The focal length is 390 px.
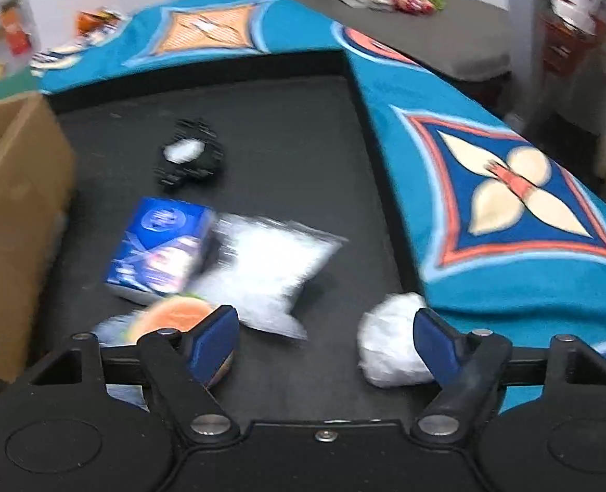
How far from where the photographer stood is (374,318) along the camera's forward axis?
0.19 metres

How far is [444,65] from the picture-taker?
1.409ft

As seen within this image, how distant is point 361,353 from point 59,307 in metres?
0.20

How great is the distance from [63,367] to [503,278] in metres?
0.24

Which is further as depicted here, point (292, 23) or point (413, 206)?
point (292, 23)

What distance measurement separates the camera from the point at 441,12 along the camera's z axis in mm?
590

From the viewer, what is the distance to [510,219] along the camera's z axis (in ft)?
0.85

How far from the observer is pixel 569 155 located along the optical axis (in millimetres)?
583

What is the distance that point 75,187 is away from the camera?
0.946 feet

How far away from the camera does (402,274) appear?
227 millimetres

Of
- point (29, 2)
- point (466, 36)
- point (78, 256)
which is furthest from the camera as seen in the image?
point (29, 2)

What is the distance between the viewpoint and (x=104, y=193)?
0.28 meters

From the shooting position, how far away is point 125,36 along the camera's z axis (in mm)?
454

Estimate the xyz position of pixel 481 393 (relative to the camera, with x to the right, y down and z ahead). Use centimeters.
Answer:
(3.4, 2.9, 6.5)

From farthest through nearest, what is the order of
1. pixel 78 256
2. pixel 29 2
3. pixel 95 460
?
pixel 29 2
pixel 78 256
pixel 95 460

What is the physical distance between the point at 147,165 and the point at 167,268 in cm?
12.4

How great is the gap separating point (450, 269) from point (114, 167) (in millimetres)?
277

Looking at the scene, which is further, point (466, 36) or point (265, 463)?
point (466, 36)

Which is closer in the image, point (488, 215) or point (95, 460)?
point (95, 460)

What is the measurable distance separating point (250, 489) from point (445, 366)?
0.226 feet

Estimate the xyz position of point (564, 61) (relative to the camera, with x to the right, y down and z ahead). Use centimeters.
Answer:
(37.6, -26.2, 41.9)

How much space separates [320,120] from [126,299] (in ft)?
0.70

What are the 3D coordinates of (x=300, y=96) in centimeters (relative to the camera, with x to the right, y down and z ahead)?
(-0.3, -13.9, 34.3)
